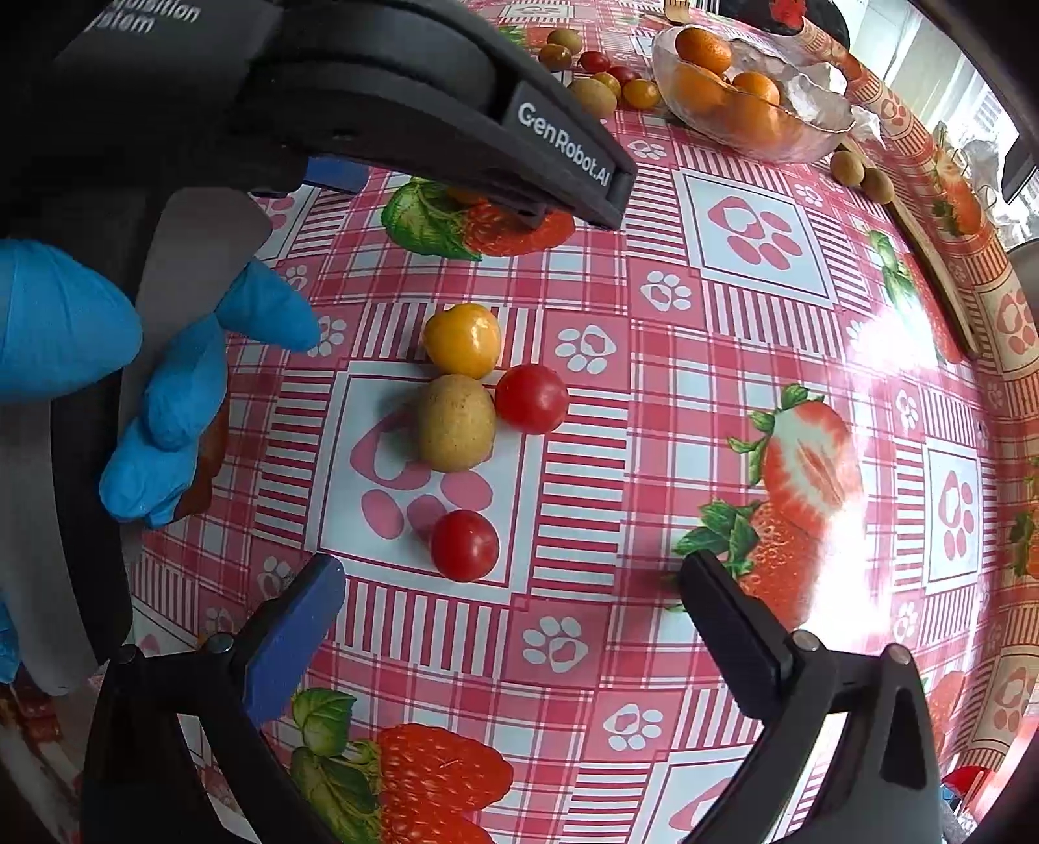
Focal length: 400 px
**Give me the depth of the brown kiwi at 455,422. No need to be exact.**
10 cm

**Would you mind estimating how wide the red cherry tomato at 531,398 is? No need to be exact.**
2 cm

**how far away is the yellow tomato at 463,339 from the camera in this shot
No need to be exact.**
11 cm

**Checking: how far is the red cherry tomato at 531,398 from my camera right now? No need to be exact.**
11 cm

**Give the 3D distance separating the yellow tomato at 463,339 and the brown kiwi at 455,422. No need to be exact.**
3 cm

